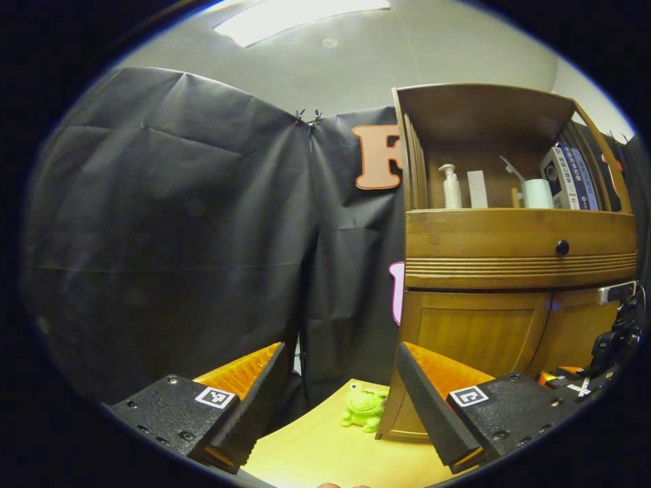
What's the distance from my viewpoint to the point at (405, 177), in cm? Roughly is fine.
38
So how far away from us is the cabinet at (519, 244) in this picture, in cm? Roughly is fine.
23
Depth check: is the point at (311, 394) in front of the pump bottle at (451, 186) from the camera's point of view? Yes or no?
No.
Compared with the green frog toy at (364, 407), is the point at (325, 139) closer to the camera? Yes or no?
No.
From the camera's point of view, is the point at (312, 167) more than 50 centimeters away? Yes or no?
Yes.
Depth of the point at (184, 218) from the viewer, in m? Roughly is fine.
0.43
